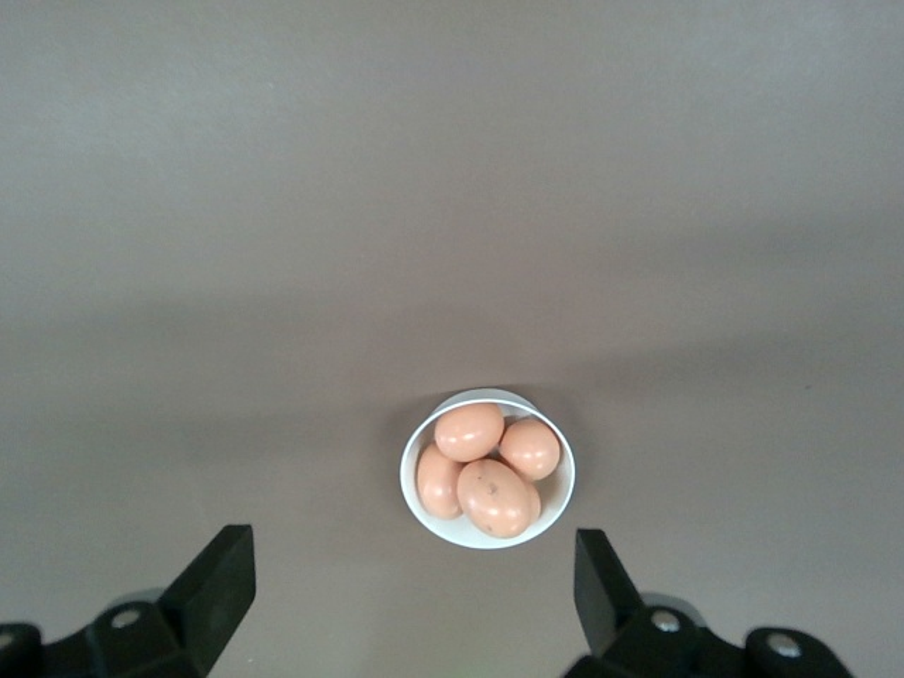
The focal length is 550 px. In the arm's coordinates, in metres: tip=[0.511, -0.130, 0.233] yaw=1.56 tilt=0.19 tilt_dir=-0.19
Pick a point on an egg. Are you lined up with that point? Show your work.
Egg: at (469, 430)
Going straight down, the gripper lands at: (448, 324)
Gap right in the image ~ 0.016 m
Gap up in the image ~ -0.061 m
Image right, in the arm's axes = (cos(yaw), sin(yaw)) = (cos(1.56), sin(1.56)) = (0.011, 1.000)
Image up, in the arm's axes = (-sin(yaw), cos(yaw)) = (-1.000, 0.011)
Move = gap right * image right + gap up * image up = 0.016 * (0.011, 1.000) + (-0.061) * (-1.000, 0.011) = (0.061, 0.015) m
Target = tip + move = (0.511, -0.130) + (0.061, 0.015) = (0.572, -0.115) m
Length of the move = sqrt(0.061**2 + 0.015**2) = 0.063 m
Lined up (within 0.02 m)? 0.063 >= 0.02, so no
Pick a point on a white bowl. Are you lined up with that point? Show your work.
White bowl: at (557, 488)
Going straight down, the gripper lands at: (448, 324)
Gap right in the image ~ 0.078 m
Gap up in the image ~ -0.114 m
Image right, in the arm's axes = (cos(yaw), sin(yaw)) = (cos(1.56), sin(1.56)) = (0.011, 1.000)
Image up, in the arm's axes = (-sin(yaw), cos(yaw)) = (-1.000, 0.011)
Move = gap right * image right + gap up * image up = 0.078 * (0.011, 1.000) + (-0.114) * (-1.000, 0.011) = (0.115, 0.077) m
Target = tip + move = (0.511, -0.130) + (0.115, 0.077) = (0.626, -0.053) m
Length of the move = sqrt(0.115**2 + 0.077**2) = 0.138 m
Lined up (within 0.02 m)? 0.138 >= 0.02, so no
